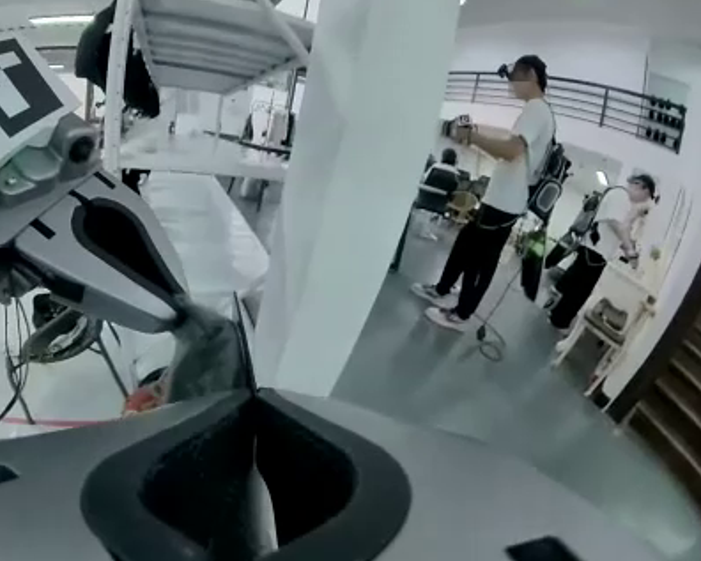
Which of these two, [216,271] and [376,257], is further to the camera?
[216,271]

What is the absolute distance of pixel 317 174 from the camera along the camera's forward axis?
542mm

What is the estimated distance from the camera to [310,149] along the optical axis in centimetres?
55.4

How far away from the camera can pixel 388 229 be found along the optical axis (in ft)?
2.13

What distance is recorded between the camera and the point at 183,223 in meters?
1.11

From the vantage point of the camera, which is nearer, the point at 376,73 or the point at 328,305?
the point at 376,73

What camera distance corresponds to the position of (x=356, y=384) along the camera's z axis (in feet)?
3.62

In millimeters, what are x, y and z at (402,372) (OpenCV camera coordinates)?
(248, 417, 1258)

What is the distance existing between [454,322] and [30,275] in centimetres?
189.2

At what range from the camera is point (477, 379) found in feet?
4.48

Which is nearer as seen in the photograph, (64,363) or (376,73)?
(376,73)

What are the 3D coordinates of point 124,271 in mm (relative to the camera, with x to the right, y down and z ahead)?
(-108, -2, 101)

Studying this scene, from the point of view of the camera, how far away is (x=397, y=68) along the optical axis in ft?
1.47

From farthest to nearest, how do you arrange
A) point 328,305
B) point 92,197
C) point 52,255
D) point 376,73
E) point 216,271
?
1. point 216,271
2. point 328,305
3. point 376,73
4. point 92,197
5. point 52,255

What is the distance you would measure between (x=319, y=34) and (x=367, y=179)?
0.36 meters

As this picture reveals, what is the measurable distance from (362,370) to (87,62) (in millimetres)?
1373

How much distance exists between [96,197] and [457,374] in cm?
151.9

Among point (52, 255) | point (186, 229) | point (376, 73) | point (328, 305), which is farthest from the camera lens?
point (186, 229)

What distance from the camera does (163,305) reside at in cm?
11.3

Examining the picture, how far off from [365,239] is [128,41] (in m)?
0.69

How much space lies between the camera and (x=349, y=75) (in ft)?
1.43

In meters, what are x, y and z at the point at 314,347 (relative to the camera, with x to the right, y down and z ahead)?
(-0.096, 0.189, 0.746)

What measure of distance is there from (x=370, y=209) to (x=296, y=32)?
1.623 feet
